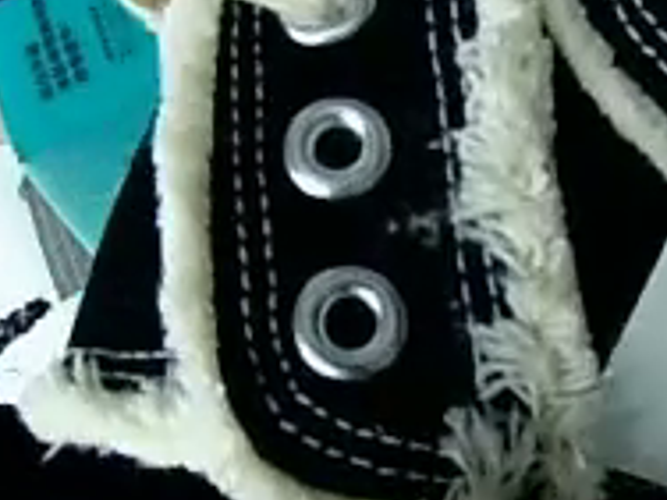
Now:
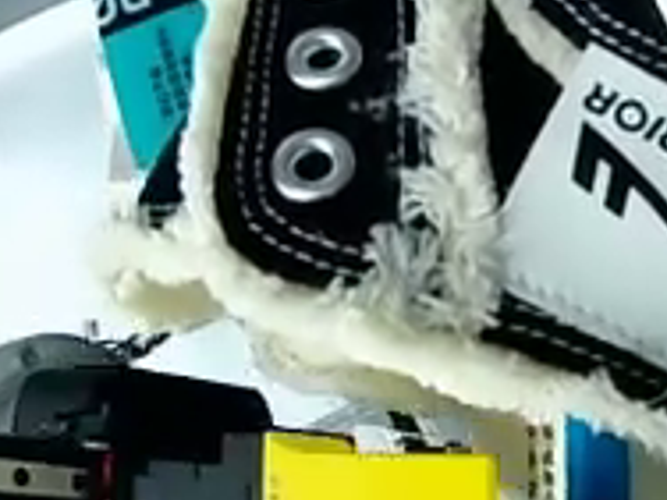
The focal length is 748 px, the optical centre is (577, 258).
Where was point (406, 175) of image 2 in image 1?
[478, 332]
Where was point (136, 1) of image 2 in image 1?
out of view
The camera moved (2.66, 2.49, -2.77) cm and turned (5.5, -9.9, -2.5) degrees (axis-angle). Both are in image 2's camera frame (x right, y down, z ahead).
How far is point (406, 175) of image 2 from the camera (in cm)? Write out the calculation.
In image 1: (478, 332)
Lens distortion: small
Without the rotation = (478, 332) rotated by (-5.5, 9.9, 2.5) degrees = (603, 403)
Shift in y = 403 - 175 = 228 px
Pixels from centre = 403 - 258 = 145 px
Depth = (focal length · move down - pixels from centre · move ahead) / shift = (748 · 2.49 - 145 · (-2.77)) / 228 = (1862.52 - (-401.65)) / 228 = 2264.17 / 228 = 9.9 cm
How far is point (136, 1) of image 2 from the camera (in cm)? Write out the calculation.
In image 1: out of view, so can't triangulate
Depth by eye ≈ 37.3 cm
